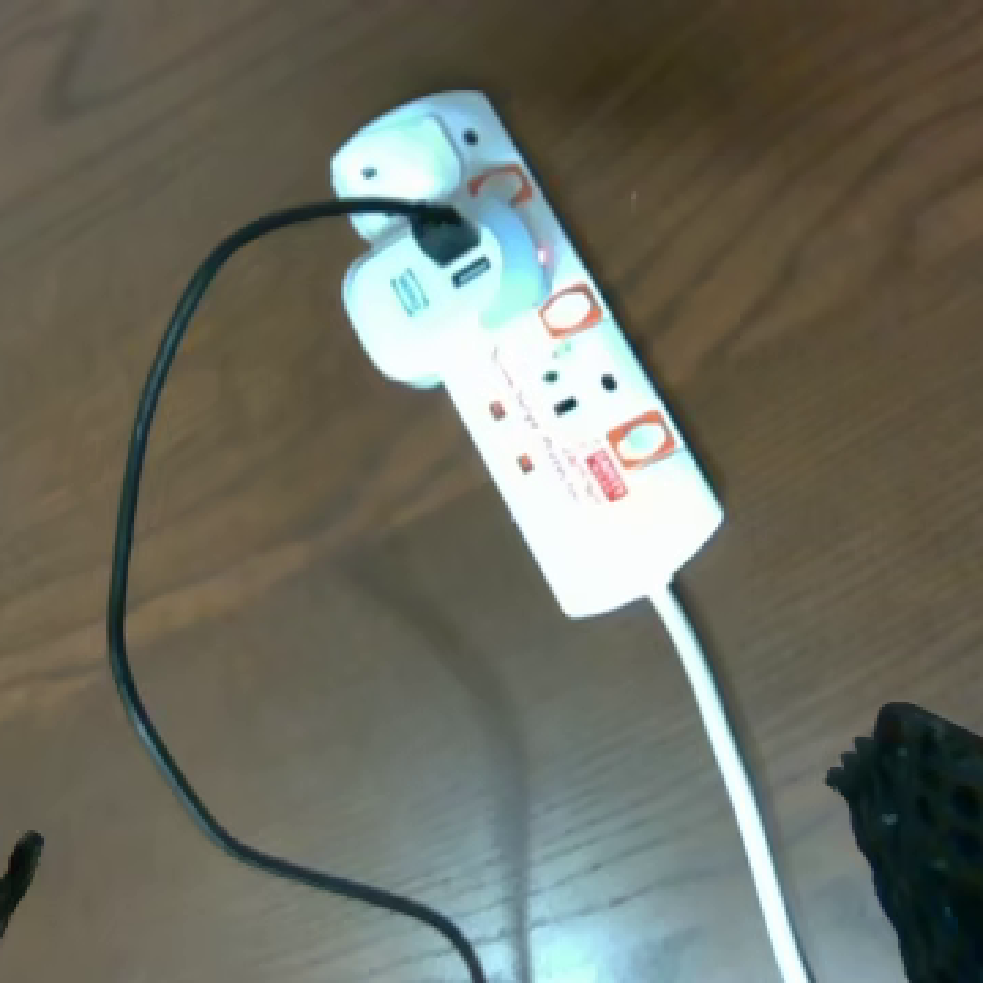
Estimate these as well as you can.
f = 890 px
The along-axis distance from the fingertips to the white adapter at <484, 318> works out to 0.223 m.
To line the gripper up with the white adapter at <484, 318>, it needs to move 0.033 m to the right.
